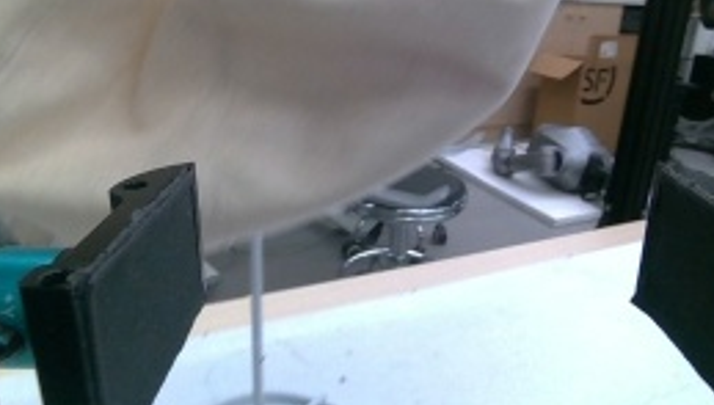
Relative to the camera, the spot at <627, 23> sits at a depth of 3.53 meters.
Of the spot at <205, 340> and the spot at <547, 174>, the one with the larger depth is the spot at <547, 174>.
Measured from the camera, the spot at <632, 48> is 3.14 meters away.
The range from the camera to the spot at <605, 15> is 3.45 meters.
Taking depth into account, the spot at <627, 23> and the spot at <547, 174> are 1.53 meters apart.
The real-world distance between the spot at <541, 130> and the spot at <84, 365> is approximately 2.98 meters.
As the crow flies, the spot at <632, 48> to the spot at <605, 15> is 0.41 meters.
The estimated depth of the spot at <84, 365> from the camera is 0.07 meters.
